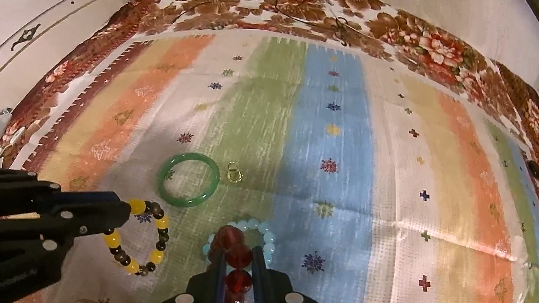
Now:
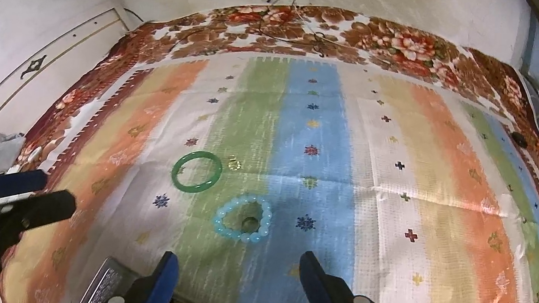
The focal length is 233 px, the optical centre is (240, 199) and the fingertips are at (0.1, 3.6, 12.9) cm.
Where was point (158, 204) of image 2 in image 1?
[141, 218]
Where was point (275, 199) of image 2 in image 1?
[280, 228]
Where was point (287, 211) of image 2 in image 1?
[294, 245]
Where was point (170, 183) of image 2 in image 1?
[156, 191]
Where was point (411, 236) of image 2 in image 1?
[425, 284]
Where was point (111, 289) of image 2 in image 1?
out of view
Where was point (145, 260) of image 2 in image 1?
[124, 289]
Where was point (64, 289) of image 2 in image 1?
out of view
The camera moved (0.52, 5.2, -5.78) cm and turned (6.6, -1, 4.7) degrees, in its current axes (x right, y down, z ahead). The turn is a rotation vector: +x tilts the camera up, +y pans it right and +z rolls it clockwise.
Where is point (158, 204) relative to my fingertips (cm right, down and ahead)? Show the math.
Match in image 1: (141, 218)
Lens distortion: small
With the camera's turn undone = (141, 218) rotated by (-6.6, 1, -4.7) degrees = (147, 253)
Parallax in y = 253 - 204 = 49 px
Pixels from centre = 253 - 199 = 54 px
Depth = (focal length * move down - pixels from centre * move ahead) / parallax = (233 * 5.2 - 54 * (-5.78)) / 49 = (1211.6 - (-312.12)) / 49 = 1523.72 / 49 = 31.1 cm
Right of the camera ≈ -11.3 cm
Down from the camera ≈ 0.7 cm
From the fingertips = (right, down, depth) - fingertips = (-11.3, 0.7, 31.1) - (0.1, 3.6, 12.9) = (-11.4, -2.9, 18.2) cm
Between the fingers? no
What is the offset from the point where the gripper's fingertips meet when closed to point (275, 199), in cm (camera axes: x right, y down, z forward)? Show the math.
Match in image 1: (280, 228)
Lens distortion: small
With the camera's turn undone = (280, 228) rotated by (-6.6, 1, -4.7) degrees = (288, 252)
Parallax in y = 252 - 199 = 53 px
Pixels from centre = 252 - 199 = 53 px
Depth = (focal length * move down - pixels from centre * move ahead) / parallax = (233 * 5.2 - 53 * (-5.78)) / 53 = (1211.6 - (-306.34)) / 53 = 1517.94 / 53 = 28.6 cm
Right of the camera = (x - centre x) * depth / focal length = (275 - 240) * 28.6 / 233 = 4.3 cm
Down from the camera = (y - centre y) * depth / focal length = (199 - 199) * 28.6 / 233 = 0.0 cm
From the fingertips = (right, down, depth) - fingertips = (4.3, 0.0, 28.6) - (0.1, 3.6, 12.9) = (4.2, -3.6, 15.7) cm
Between the fingers? no
